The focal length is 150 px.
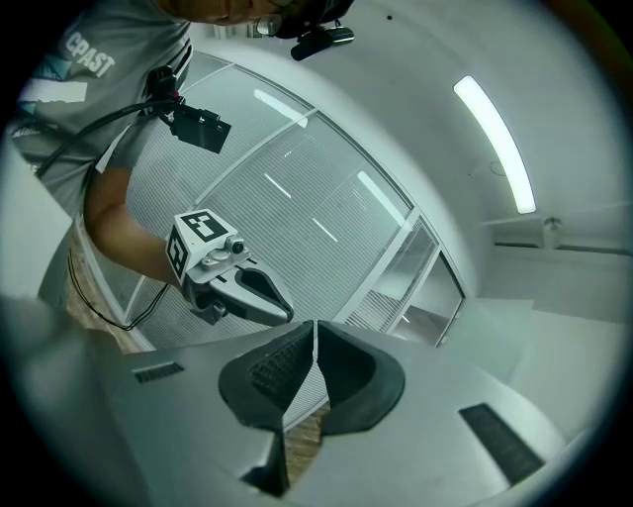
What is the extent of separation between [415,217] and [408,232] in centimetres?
18.0

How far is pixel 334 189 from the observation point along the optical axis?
109.6cm

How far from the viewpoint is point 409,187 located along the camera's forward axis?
1.243m

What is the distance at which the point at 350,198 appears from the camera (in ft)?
3.681

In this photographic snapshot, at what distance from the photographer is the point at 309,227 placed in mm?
1050

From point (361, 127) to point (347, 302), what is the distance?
1.572 meters

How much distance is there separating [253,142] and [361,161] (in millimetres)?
896

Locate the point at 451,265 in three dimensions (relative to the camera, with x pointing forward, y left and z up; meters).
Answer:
(1.378, -1.554, -0.177)

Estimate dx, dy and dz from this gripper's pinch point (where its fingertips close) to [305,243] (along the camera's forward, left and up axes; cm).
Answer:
(93.5, 7.8, 10.6)

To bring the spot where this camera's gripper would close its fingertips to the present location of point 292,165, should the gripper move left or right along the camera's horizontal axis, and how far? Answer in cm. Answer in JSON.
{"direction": "left", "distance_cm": 18.0}

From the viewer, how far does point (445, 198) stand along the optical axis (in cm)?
135.4

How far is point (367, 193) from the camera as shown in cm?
115.4

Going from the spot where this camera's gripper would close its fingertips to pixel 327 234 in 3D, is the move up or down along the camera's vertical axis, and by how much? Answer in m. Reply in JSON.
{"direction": "up", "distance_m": 0.173}

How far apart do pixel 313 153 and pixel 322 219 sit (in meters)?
0.543

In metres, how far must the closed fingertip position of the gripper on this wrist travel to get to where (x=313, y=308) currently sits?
1.015

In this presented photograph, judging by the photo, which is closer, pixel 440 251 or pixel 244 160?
pixel 244 160

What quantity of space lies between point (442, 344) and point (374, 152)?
233.7 cm

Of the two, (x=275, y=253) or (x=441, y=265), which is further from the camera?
(x=441, y=265)

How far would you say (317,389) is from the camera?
1005mm

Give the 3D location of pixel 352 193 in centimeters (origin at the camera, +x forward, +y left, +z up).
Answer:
(112.6, -28.2, 45.3)

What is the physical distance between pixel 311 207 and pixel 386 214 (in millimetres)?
647

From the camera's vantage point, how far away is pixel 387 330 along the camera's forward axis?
3.818 ft

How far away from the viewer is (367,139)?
115.3 cm

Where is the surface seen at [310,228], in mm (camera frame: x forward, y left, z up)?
(1051, 50, 159)

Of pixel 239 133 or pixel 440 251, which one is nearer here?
pixel 239 133
